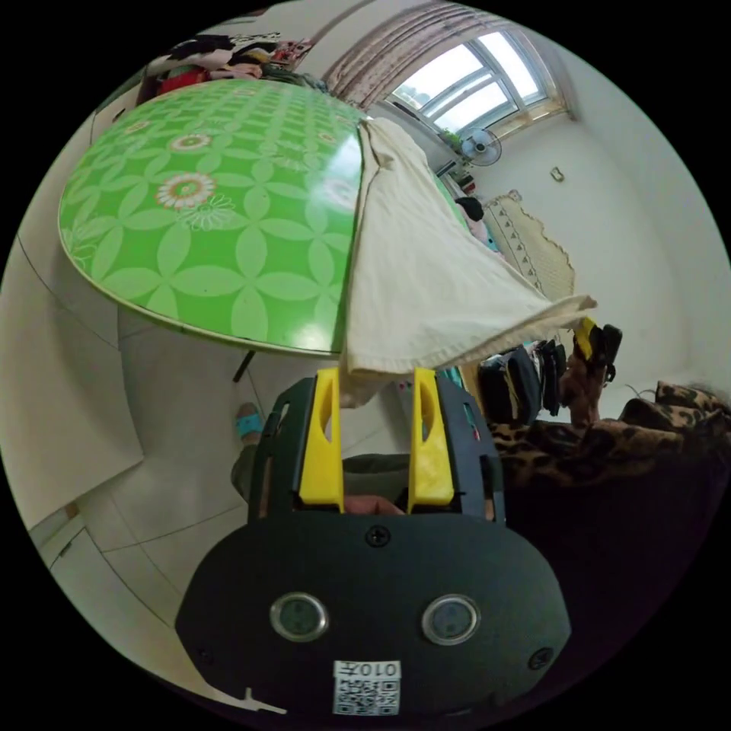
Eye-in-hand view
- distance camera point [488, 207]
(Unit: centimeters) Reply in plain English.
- Point [488, 207] appears at a camera distance of 233.9 cm.
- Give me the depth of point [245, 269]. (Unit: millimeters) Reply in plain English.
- The distance from the camera to point [245, 269] is 220 mm.
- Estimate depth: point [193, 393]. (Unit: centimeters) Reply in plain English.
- Measured from the camera, point [193, 393] is 95.1 cm away.
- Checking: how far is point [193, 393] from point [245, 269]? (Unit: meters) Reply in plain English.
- From point [193, 393] to point [245, 269] it is 1.123 m.
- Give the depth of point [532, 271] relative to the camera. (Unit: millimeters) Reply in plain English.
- The distance from the camera to point [532, 271] is 2212 mm.
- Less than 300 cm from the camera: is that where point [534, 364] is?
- yes
